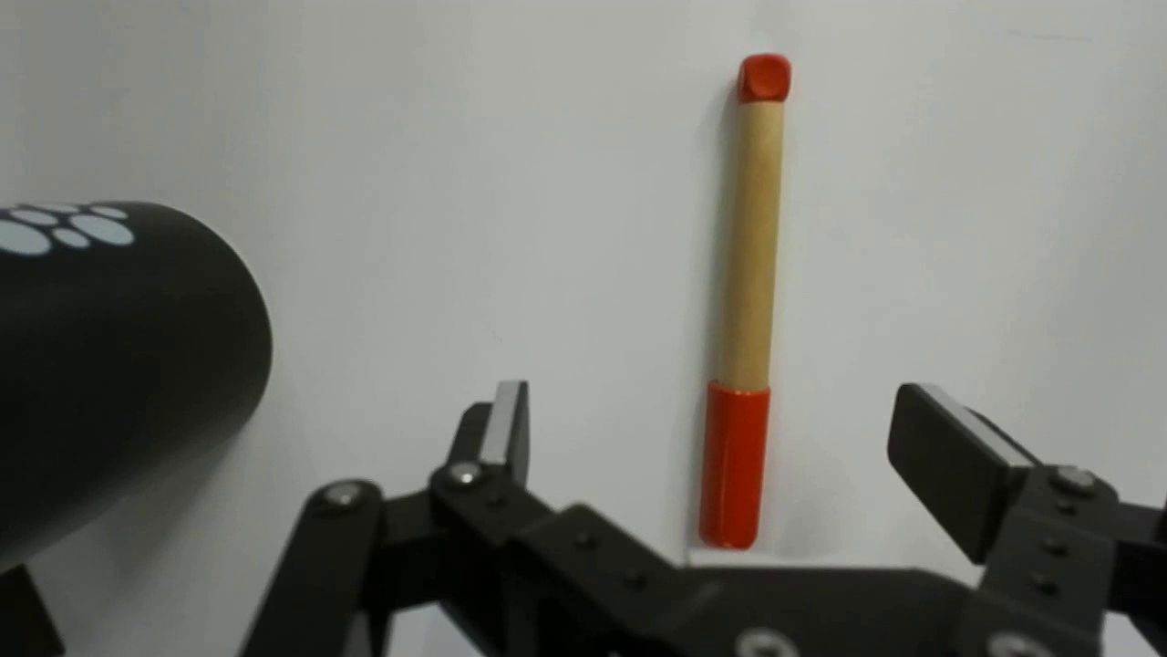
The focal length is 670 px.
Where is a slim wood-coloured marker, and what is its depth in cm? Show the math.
Position in the image: (735, 402)
Edges: (727, 546), (764, 54)
Apparent span = √((764 − 727)² + (546 − 54)²) = 493 px
Physical span ≈ 13.8 cm
Distance = focal length × physical span ÷ apparent span = 670 × 13.8 ÷ 493 = 18.8 cm
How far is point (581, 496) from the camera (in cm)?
21.9
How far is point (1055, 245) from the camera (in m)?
0.186
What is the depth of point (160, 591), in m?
0.247
